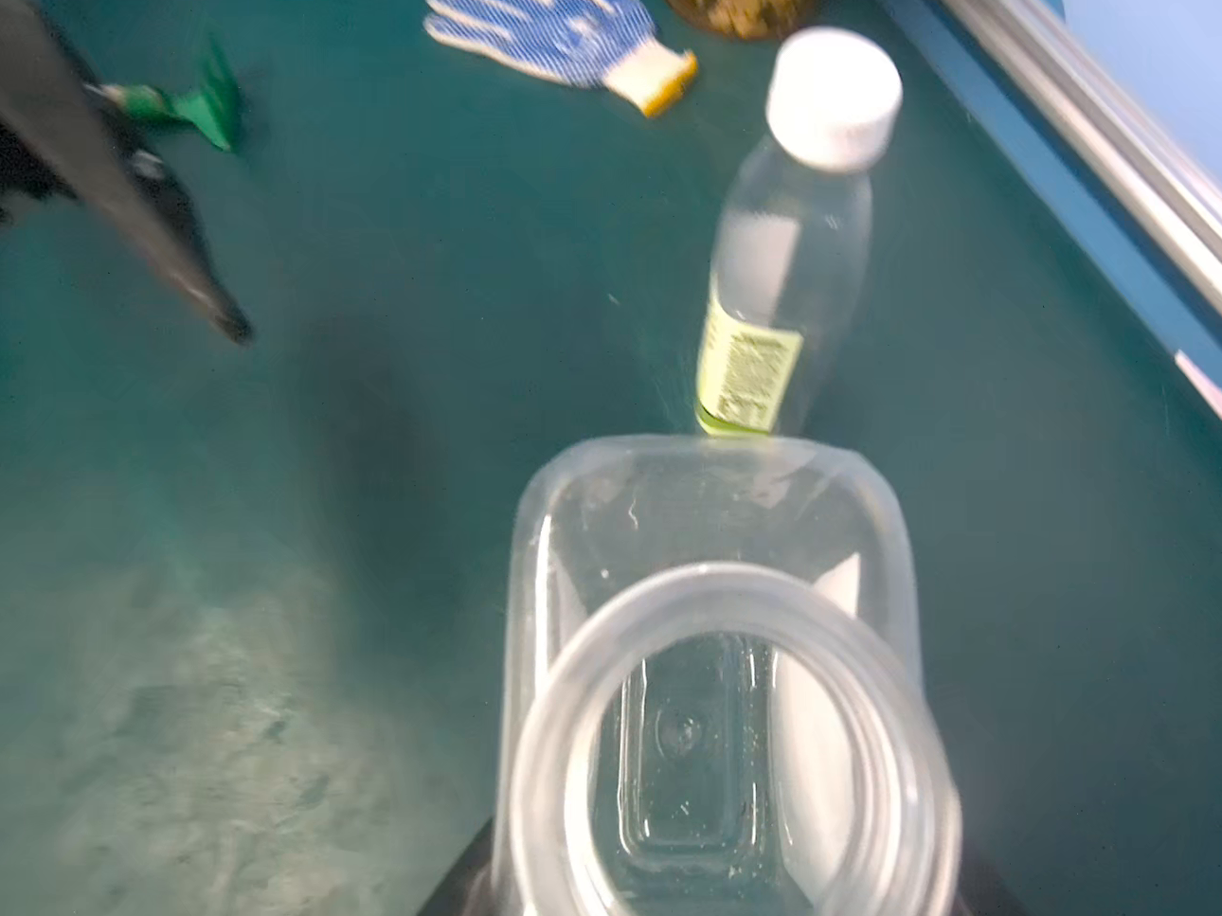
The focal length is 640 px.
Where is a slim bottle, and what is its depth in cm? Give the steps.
Location: (790, 257)
Opposite edges: (720, 219), (869, 250)
Apparent size = √((869 - 720)² + (250 - 219)²) = 152 px
Actual size ≈ 6.0 cm
Depth = focal length × actual size / apparent size = 640 × 6.0 / 152 = 25.3 cm
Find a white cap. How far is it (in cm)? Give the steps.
Location: (835, 87)
Opposite edges: (771, 84), (895, 115)
Apparent size = √((895 - 771)² + (115 - 84)²) = 128 px
Actual size ≈ 4.1 cm
Depth = focal length × actual size / apparent size = 640 × 4.1 / 128 = 20.5 cm
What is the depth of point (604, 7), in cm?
54.2
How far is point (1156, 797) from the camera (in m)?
0.315
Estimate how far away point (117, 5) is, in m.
0.494
